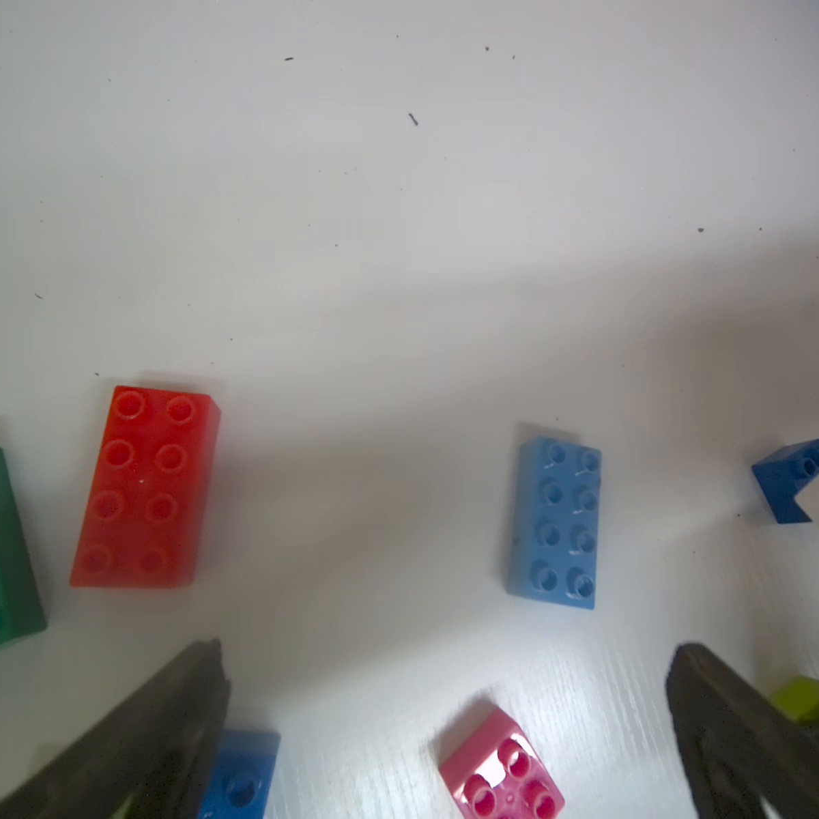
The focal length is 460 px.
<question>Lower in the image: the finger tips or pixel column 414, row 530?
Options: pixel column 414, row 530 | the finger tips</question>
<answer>the finger tips</answer>
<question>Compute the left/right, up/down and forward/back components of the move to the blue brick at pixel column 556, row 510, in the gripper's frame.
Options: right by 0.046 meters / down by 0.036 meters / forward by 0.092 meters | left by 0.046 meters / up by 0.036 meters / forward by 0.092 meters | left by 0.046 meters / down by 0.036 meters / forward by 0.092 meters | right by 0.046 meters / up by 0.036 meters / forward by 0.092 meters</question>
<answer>right by 0.046 meters / down by 0.036 meters / forward by 0.092 meters</answer>
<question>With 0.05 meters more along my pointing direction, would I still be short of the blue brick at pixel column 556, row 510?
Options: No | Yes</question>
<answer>Yes</answer>
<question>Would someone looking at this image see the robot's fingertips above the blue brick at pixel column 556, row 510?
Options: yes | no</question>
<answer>no</answer>
